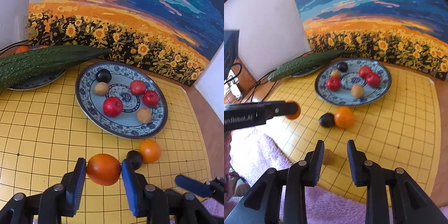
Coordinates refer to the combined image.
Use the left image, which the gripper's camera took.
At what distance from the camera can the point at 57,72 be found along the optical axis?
0.218 meters

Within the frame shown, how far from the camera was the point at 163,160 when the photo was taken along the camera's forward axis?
20.1 centimetres

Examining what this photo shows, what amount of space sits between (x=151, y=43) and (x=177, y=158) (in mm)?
258

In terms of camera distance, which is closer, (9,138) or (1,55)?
(9,138)

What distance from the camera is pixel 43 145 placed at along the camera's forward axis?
15.8 centimetres

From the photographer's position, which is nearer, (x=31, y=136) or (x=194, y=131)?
(x=31, y=136)

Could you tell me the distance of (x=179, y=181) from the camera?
5.66 inches

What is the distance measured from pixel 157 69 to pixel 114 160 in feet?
1.005

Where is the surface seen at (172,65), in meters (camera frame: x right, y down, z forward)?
(0.168, -0.132, 0.330)

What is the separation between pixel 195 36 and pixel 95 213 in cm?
42.1

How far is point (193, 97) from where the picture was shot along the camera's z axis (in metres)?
0.362

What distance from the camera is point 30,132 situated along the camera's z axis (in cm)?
16.2

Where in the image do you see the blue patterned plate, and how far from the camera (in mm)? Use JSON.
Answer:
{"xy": [160, 118], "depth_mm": 232}

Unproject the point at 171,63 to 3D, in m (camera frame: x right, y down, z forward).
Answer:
(0.165, -0.136, 0.325)

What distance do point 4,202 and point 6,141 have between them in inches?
3.39

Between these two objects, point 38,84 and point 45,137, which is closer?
point 45,137

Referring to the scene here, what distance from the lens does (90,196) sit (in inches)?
5.53

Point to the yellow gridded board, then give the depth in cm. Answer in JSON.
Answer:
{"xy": [31, 142], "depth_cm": 15.5}

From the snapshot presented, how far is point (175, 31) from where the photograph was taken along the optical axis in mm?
253
